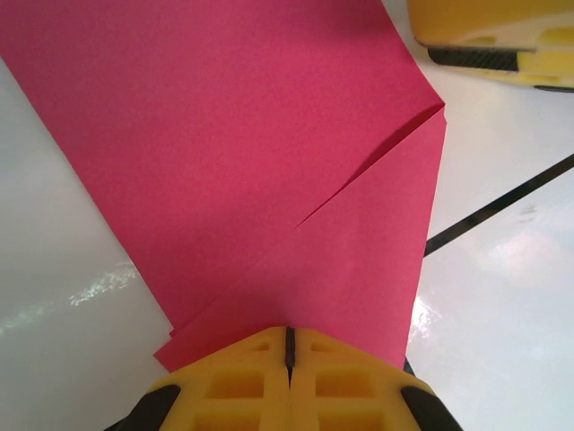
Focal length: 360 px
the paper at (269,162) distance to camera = 0.097 m
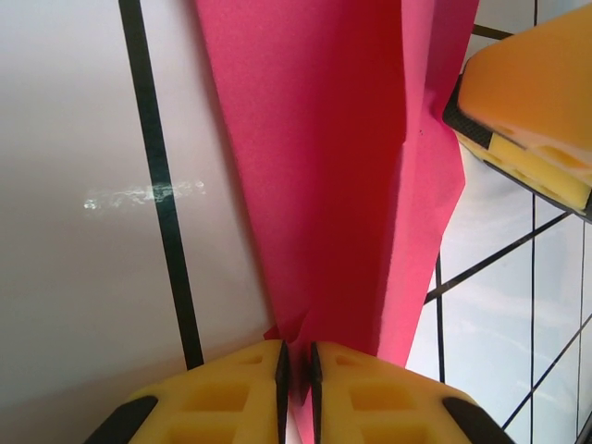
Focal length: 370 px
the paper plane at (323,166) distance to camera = 0.096 m
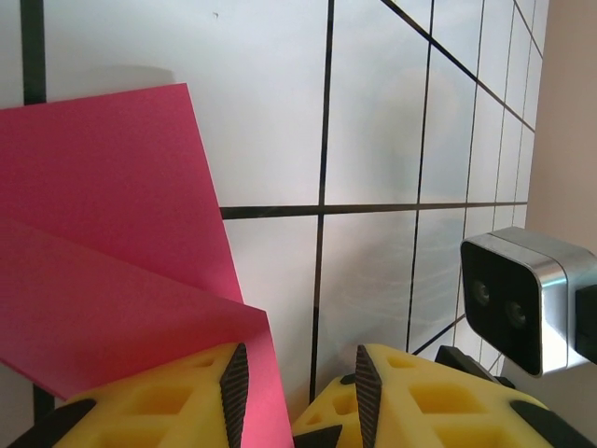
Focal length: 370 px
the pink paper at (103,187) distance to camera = 0.080 m
